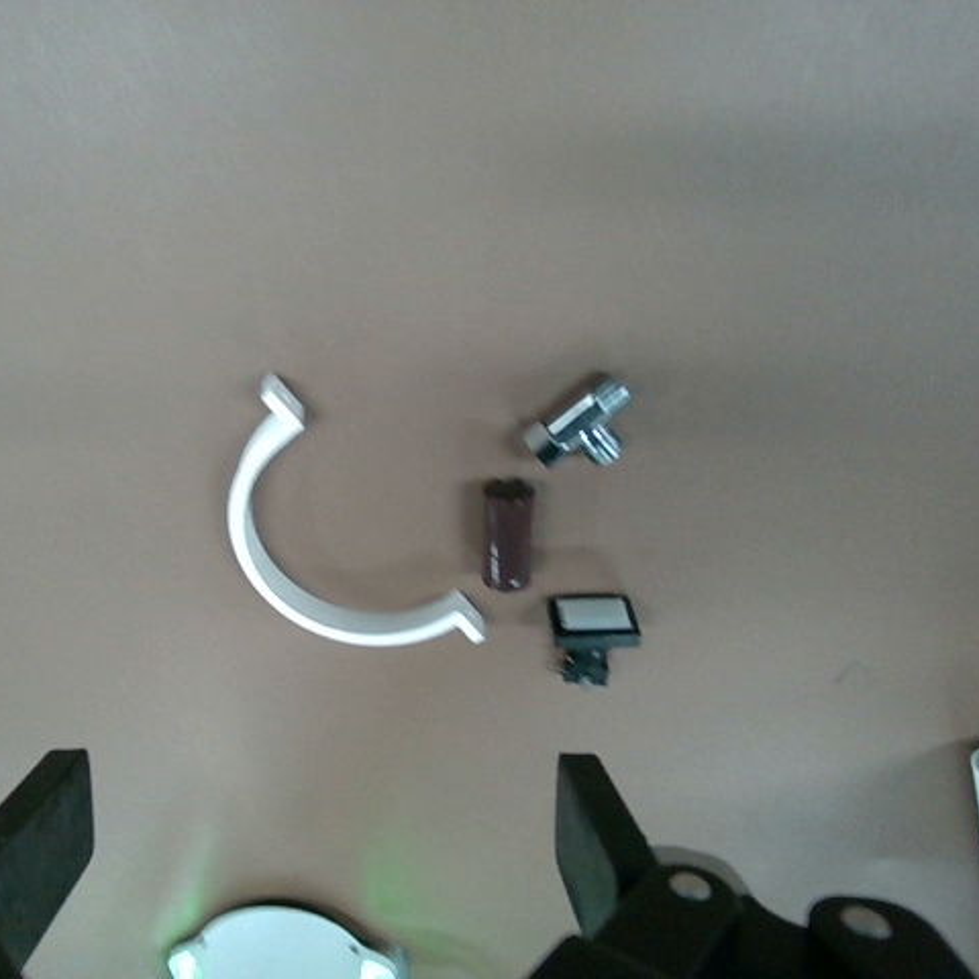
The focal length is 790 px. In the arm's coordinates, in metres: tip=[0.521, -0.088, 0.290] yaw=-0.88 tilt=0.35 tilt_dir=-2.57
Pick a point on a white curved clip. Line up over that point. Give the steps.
White curved clip: at (270, 578)
Spot straight below the gripper: (375, 383)
Gap right in the picture ≈ -0.065 m
Gap up in the picture ≈ -0.118 m
Picture right, in the arm's axes = (cos(yaw), sin(yaw)) = (cos(-0.88), sin(-0.88)) = (0.637, -0.771)
Picture up, in the arm's axes = (-sin(yaw), cos(yaw)) = (0.771, 0.637)
Move = gap right × picture right + gap up × picture up = -0.065 × (0.637, -0.771) + (-0.118) × (0.771, 0.637) = (-0.132, -0.025) m
Goal = tip + move = (0.521, -0.088) + (-0.132, -0.025) = (0.389, -0.113) m
Length of the move = √((-0.132)² + (-0.025)²) = 0.134 m
Lined up already (within 0.02 m)? 0.134 ≥ 0.02, so no
